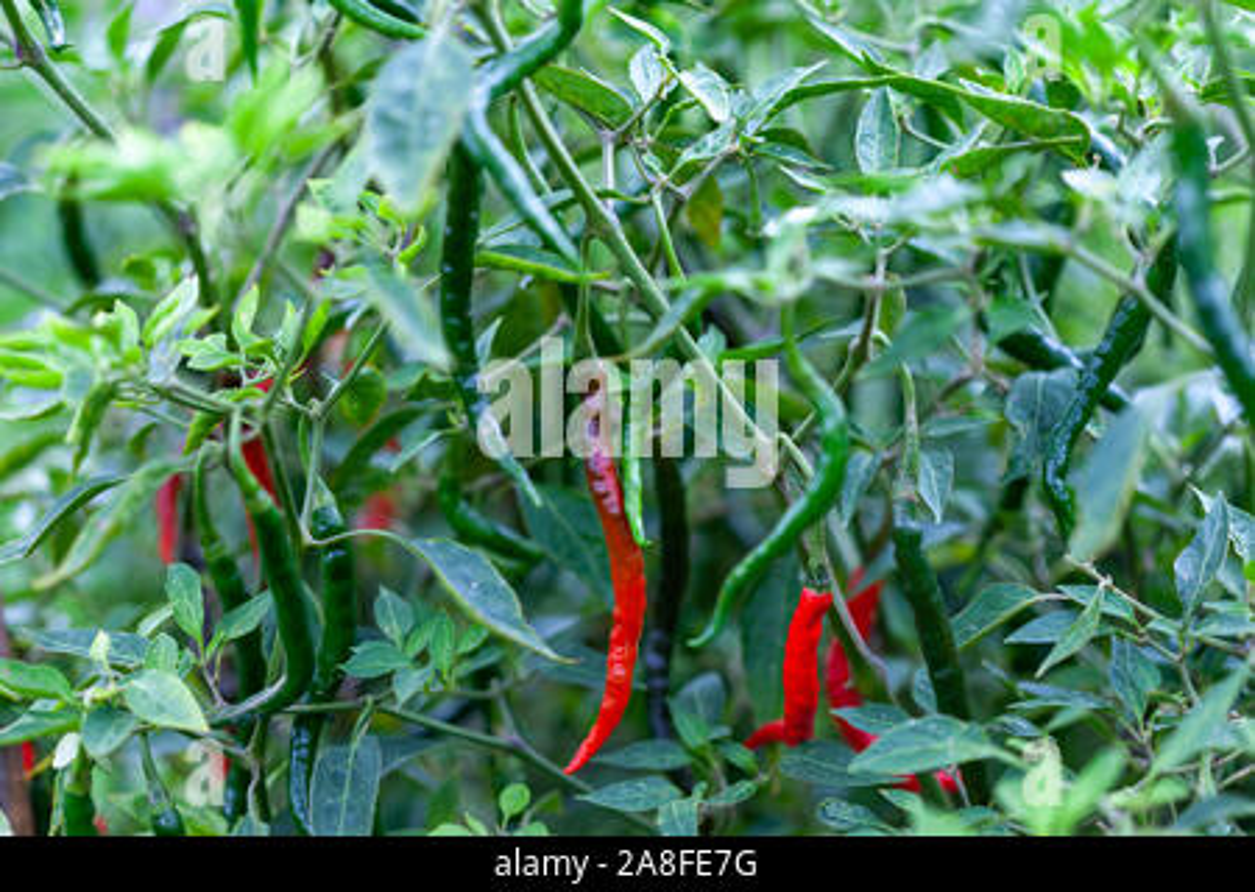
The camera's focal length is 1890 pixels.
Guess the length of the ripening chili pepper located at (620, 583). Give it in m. About 0.123 m, I think.
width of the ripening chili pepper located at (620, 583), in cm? About 1.0 cm across.
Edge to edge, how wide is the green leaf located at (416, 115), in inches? Around 1.0 in across.
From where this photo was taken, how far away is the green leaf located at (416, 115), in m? Looks like 0.477 m.
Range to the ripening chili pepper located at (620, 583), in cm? That's 63.3 cm.
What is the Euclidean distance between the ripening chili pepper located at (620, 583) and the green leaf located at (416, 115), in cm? Best guess: 20.9 cm.
